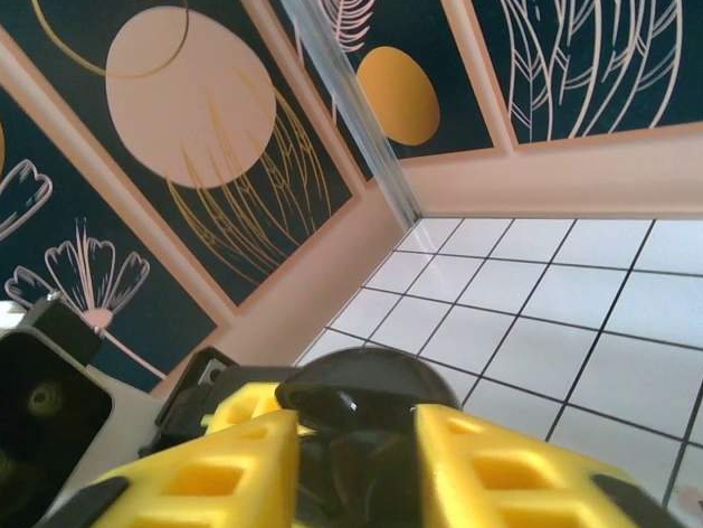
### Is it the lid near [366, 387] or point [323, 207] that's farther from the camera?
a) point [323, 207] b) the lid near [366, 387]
a

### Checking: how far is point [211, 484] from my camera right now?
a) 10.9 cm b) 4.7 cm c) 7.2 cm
c

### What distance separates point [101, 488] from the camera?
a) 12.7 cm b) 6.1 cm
b

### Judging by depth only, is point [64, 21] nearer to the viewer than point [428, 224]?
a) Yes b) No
a

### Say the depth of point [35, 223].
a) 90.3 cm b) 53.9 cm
b

